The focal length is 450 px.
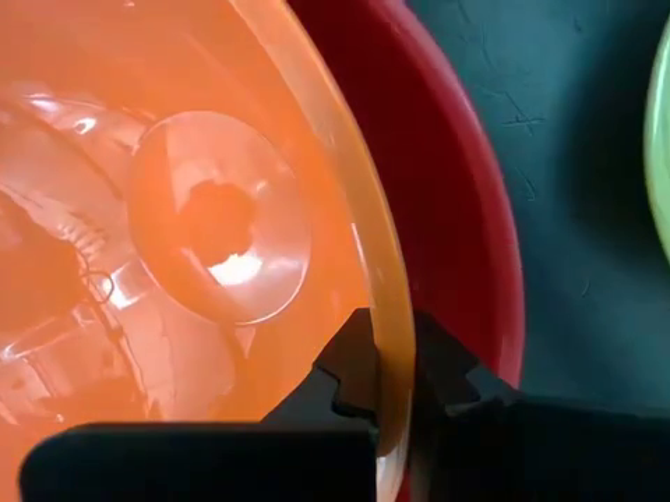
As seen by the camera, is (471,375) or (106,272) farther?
(106,272)

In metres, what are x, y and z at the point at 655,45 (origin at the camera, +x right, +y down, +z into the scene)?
(0.133, -0.085, 0.190)

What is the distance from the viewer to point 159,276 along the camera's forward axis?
164mm

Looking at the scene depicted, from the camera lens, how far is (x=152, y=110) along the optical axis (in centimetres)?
14.6

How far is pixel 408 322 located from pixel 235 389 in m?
0.096

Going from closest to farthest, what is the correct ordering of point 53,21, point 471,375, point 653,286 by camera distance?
point 471,375
point 53,21
point 653,286

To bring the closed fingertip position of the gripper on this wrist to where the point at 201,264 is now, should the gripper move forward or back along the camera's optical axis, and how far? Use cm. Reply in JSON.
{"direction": "forward", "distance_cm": 4.8}

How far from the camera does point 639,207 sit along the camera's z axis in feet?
0.650

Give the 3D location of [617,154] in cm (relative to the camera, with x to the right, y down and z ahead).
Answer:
(12.2, -4.2, 19.8)

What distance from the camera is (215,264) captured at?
0.510 feet

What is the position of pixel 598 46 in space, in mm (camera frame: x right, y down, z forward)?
(113, -88, 196)

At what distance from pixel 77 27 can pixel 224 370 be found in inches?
4.68

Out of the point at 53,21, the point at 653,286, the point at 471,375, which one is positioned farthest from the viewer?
the point at 653,286

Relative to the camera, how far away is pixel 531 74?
20.6 cm

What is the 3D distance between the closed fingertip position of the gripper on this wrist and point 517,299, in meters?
0.043

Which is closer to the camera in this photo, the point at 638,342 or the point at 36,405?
the point at 36,405

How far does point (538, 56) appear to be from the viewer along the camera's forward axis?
20.5cm

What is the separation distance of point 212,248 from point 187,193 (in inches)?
0.81

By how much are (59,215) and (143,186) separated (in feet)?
0.117

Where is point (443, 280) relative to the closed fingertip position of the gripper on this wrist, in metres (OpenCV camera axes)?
(0.023, -0.010, 0.025)

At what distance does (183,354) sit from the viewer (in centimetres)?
16.2

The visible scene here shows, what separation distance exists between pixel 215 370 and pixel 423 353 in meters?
0.102

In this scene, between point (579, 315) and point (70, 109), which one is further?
point (579, 315)

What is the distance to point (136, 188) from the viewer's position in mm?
158

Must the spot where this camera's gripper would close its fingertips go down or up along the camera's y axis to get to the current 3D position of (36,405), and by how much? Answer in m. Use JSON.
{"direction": "down", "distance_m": 0.038}

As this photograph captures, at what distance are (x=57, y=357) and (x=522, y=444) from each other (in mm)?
176

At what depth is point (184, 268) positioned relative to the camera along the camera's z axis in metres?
0.160
